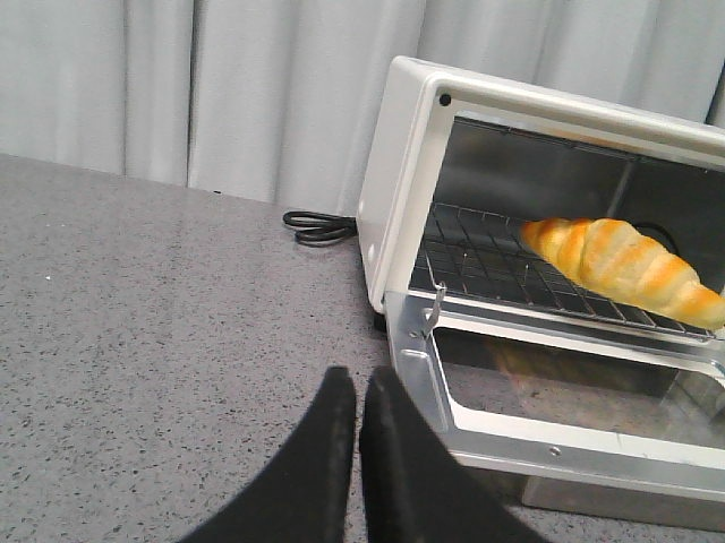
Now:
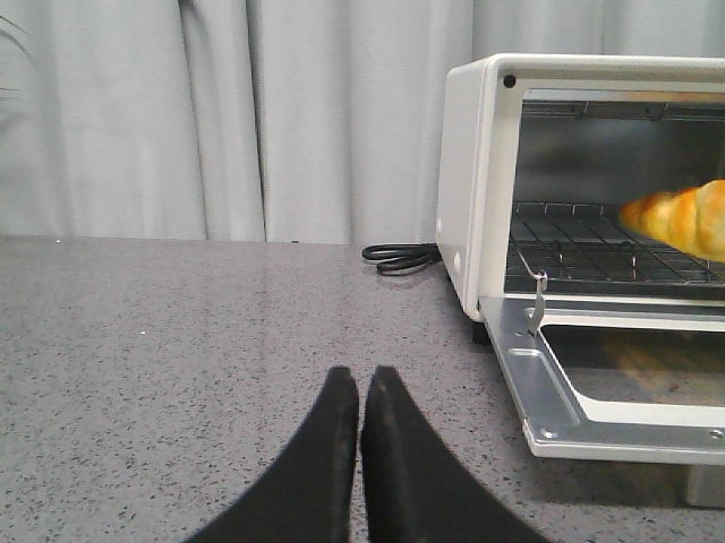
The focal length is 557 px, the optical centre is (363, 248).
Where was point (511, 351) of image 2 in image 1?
[403, 351]
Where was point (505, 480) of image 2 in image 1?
hidden
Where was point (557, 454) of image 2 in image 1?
hidden
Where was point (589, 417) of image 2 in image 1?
[456, 425]
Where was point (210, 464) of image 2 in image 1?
[107, 430]
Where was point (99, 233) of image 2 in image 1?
[5, 149]
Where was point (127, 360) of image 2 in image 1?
[29, 307]
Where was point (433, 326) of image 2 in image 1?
[339, 306]
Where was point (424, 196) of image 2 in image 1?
[352, 168]
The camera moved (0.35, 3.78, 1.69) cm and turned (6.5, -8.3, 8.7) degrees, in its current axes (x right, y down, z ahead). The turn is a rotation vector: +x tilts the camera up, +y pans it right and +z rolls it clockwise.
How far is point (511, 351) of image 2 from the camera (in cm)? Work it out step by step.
Match in image 1: (403, 351)
Lens distortion: small
With the camera's turn undone = (403, 351) rotated by (-6.5, 8.3, -8.7) degrees = (509, 407)
Disparity in y = 407 - 351 = 56 px
Pixels from centre = 407 - 248 = 159 px
Depth = (focal length · move down - pixels from centre · move ahead) / disparity = (557 · 3.78 - 159 · 1.69) / 56 = (2105.46 - 268.71) / 56 = 1836.75 / 56 = 32.8 cm
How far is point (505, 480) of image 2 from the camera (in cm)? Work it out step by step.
Match in image 1: hidden, so can't triangulate
Depth by eye ≈ 27.5 cm
